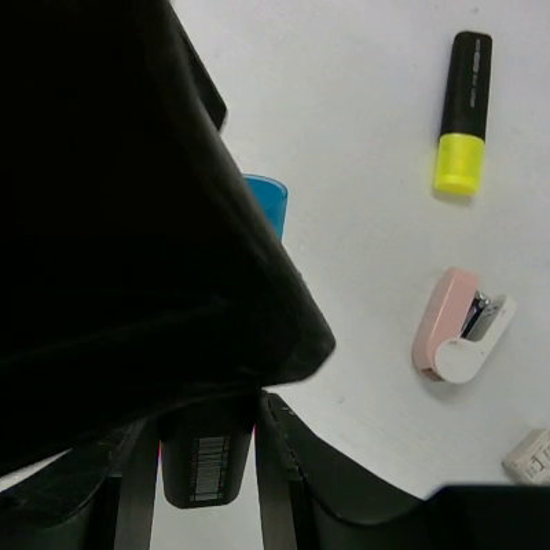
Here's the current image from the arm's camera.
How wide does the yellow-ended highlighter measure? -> 2.5 centimeters.
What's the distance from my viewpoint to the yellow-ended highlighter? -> 32.6 centimeters.
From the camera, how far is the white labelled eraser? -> 30.4 centimeters.
